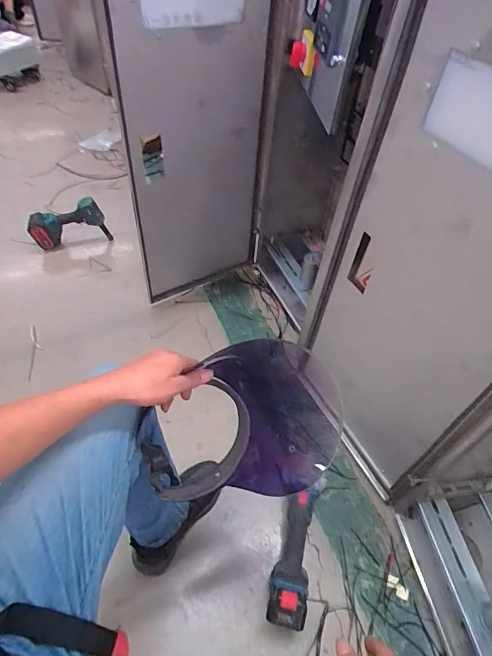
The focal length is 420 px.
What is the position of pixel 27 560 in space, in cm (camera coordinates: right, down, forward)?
(-26.7, 28.5, 50.8)

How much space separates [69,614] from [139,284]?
1.066m

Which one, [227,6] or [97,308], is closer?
[227,6]

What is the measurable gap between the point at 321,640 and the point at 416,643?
0.639ft

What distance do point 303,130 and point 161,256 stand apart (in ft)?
2.661

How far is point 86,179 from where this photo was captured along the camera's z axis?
183.6cm

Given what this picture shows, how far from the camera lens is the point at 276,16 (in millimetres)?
1021

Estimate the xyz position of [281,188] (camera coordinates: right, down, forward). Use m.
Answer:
(0.131, -0.509, 1.517)

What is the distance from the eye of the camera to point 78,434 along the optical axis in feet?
1.842

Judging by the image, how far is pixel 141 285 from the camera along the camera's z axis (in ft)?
4.692

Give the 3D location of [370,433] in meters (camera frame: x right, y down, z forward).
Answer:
(0.309, 0.261, 1.028)

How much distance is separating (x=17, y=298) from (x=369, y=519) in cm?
131.1

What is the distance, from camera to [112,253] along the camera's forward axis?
152.8cm

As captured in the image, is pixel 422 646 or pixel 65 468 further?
pixel 422 646

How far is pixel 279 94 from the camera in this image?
3.928 feet

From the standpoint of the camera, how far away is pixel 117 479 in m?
0.584

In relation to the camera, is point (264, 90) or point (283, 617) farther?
point (264, 90)

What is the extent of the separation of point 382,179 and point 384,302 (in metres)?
0.256

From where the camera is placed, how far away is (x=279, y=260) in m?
1.407

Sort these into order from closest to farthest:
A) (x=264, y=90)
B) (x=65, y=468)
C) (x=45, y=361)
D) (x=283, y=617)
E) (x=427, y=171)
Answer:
(x=65, y=468), (x=427, y=171), (x=283, y=617), (x=264, y=90), (x=45, y=361)

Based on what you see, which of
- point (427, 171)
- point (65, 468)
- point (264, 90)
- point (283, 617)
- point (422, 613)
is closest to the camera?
point (65, 468)

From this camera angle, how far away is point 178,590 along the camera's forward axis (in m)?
0.907

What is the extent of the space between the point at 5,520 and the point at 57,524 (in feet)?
0.200
